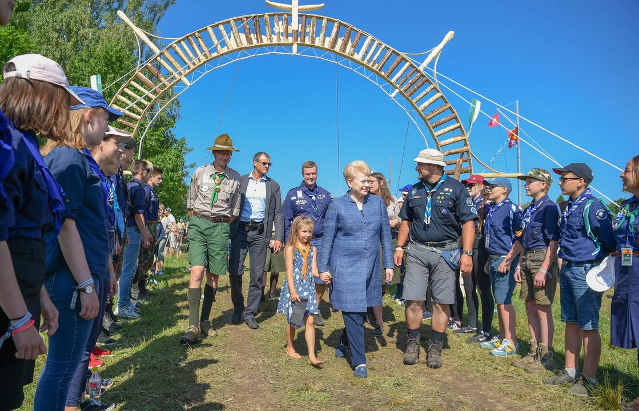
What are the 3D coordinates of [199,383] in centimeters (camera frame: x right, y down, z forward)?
(-110, 162, 387)

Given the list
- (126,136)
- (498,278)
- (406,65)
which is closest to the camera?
(126,136)

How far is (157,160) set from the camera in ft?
82.5

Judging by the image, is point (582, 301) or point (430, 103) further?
point (430, 103)

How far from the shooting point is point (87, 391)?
127 inches

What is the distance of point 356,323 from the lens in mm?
4391

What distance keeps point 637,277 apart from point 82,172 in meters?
4.01

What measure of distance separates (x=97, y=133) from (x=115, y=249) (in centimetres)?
230

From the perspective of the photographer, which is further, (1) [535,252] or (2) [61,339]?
(1) [535,252]

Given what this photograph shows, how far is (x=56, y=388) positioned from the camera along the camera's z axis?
208cm

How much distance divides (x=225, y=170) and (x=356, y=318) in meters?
2.71

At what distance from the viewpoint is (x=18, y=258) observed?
1534 mm

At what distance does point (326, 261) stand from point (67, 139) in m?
2.97

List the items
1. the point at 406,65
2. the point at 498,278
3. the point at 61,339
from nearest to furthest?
the point at 61,339, the point at 498,278, the point at 406,65

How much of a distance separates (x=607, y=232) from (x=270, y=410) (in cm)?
336

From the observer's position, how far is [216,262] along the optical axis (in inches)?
214

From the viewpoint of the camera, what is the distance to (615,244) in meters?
3.85

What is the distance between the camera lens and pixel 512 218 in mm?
5281

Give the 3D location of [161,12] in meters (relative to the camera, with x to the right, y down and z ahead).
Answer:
(-10.40, -12.67, 27.98)

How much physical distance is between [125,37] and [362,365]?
25.9 metres

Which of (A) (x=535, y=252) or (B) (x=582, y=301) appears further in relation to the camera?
(A) (x=535, y=252)

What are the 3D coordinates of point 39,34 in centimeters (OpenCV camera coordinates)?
(-1451, -887, 2206)

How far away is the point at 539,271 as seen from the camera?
4.59 meters
